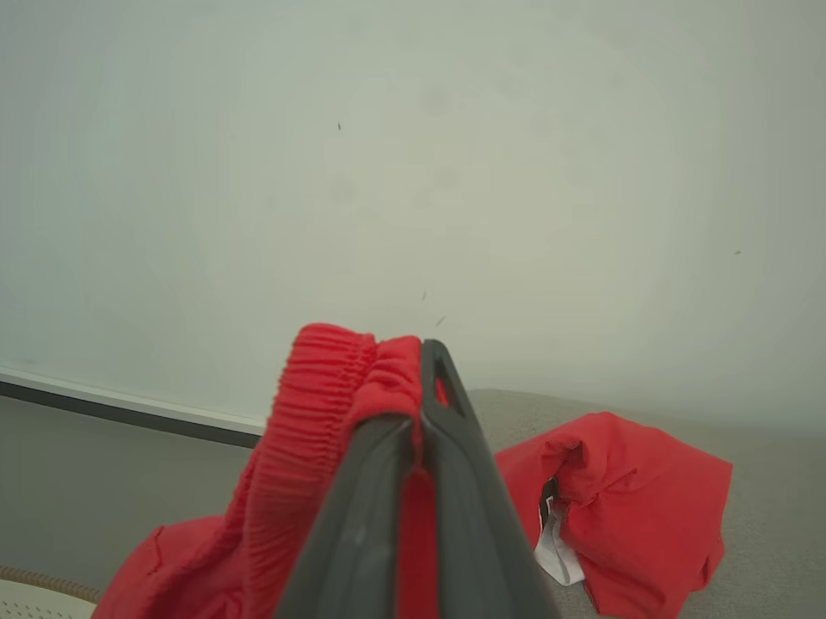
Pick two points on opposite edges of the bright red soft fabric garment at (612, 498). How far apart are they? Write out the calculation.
True span ≈ 12.0 cm
Edge pixels: (580, 566), (646, 428)
Span in the image = √((646 - 580)² + (566 - 428)²) = 153 px
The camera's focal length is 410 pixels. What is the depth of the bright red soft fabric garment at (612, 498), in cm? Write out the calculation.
Depth = focal length × true span / span in the image = 410 × 12.0 / 153 = 32.2 cm
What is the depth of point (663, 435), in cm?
33.5
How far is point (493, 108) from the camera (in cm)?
49.2
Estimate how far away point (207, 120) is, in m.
0.523
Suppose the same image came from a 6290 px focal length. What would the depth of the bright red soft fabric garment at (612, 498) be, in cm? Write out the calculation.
Depth = focal length × true span / span in the image = 6290 × 12.0 / 153 = 493.3 cm
